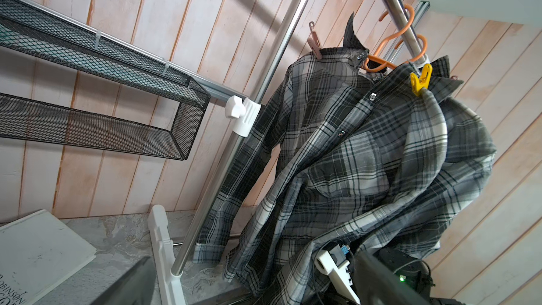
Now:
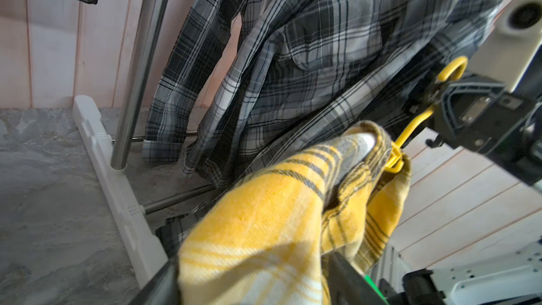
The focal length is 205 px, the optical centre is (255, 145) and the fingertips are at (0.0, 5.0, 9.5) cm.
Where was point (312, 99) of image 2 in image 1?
[335, 223]
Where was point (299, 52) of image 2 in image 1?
[321, 185]
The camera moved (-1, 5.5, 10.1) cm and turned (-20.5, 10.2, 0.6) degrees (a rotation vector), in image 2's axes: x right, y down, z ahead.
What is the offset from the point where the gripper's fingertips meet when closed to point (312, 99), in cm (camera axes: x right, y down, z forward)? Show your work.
Match in image 1: (335, 223)
Lens distortion: small, but non-square pixels can throw off triangulation
Depth by eye ≈ 31.8 cm
Right of the camera ≈ 8.8 cm
Down from the camera ≈ -6.7 cm
Offset = (right, down, depth) - fingertips = (8.8, -6.7, 31.8) - (0.0, 5.0, 9.5) = (8.8, -11.7, 22.3) cm
Would the fingertips close on that exact spot? no
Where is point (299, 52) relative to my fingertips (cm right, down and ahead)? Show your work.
Match in image 1: (321, 185)
Lens distortion: small, but non-square pixels can throw off triangulation
Depth by eye ≈ 28.9 cm
Right of the camera ≈ 6.2 cm
Down from the camera ≈ -12.4 cm
Offset = (right, down, depth) - fingertips = (6.2, -12.4, 28.9) - (0.0, 5.0, 9.5) = (6.2, -17.4, 19.4) cm
Would the fingertips close on that exact spot? no
